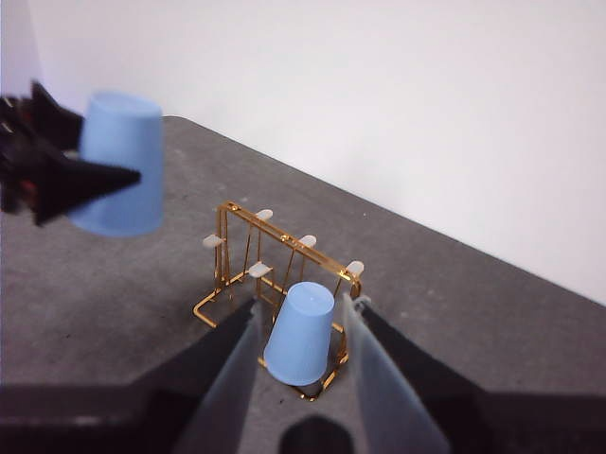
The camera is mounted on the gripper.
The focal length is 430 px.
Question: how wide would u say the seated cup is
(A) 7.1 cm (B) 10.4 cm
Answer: A

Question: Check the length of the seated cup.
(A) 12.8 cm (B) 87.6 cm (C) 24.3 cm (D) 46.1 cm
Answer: A

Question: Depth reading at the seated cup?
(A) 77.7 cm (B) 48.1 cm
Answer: B

